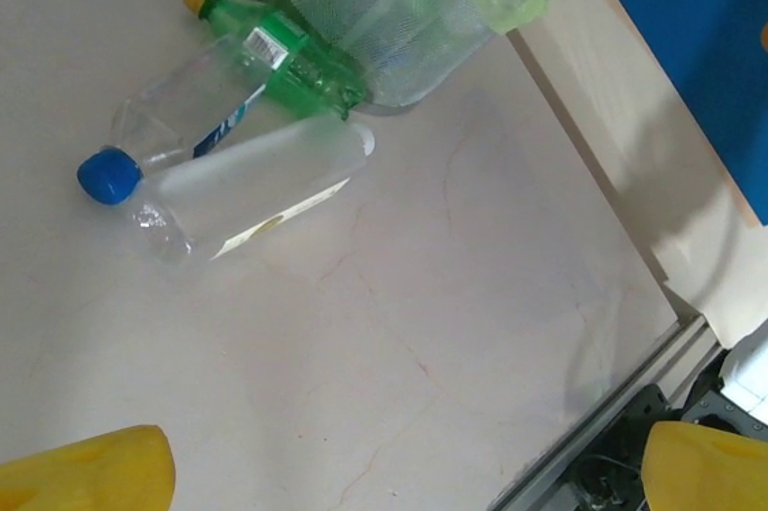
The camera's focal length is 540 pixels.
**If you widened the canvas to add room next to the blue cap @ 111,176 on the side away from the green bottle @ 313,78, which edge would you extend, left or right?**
left

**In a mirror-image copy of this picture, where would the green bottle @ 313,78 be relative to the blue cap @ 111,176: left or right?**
left

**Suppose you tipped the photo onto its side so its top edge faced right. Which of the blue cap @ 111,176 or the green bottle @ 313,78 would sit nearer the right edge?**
the green bottle

